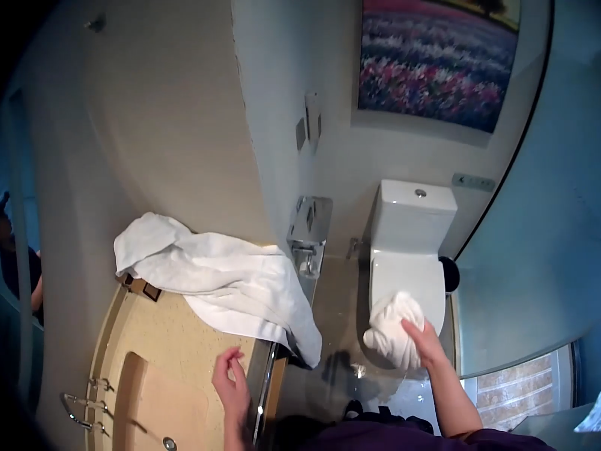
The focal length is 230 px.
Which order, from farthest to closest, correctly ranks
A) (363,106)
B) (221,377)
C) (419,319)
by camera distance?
(363,106) > (419,319) > (221,377)

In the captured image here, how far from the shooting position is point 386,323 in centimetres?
40.7

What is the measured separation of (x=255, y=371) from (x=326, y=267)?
3.152ft

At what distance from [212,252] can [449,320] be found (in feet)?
4.631

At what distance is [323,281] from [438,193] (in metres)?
0.867

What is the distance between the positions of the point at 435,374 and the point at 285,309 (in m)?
0.427

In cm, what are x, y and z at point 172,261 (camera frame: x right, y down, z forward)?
(-39.3, 10.6, 62.1)

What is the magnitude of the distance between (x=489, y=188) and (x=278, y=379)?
54.46 inches

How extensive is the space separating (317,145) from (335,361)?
1141mm

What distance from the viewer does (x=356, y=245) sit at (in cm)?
143.8

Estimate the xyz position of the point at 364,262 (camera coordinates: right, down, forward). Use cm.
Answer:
(42.3, 24.7, 149.3)

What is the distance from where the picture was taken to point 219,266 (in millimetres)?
641

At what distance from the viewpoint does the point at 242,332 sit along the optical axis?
1.797ft

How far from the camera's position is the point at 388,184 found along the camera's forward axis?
3.144ft

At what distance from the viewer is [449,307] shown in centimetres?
122.5

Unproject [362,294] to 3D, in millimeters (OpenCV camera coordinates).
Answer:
(385, 444, 1388)

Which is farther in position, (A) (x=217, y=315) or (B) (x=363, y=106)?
(B) (x=363, y=106)

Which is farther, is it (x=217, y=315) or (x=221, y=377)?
(x=217, y=315)

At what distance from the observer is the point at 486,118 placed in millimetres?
612

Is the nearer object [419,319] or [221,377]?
[221,377]

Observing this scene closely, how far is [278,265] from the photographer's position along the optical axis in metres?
0.647

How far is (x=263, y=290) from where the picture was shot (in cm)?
59.3

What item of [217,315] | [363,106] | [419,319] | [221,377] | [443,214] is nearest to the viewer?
[221,377]
